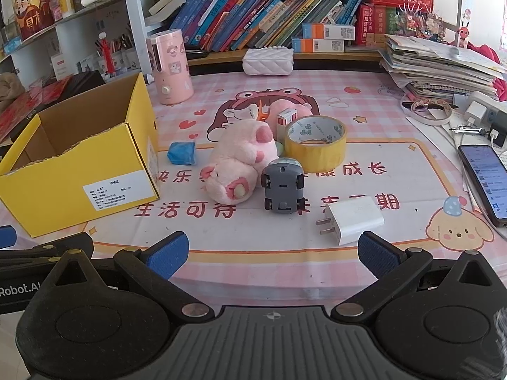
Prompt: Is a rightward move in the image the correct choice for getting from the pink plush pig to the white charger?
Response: yes

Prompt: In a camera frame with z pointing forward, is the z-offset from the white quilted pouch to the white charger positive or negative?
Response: negative

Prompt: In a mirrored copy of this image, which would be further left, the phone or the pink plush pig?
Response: the phone

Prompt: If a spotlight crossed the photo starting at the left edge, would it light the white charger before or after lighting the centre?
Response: after

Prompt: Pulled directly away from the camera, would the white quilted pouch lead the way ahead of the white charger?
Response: yes

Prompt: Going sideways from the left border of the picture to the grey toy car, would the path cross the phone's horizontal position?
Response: no

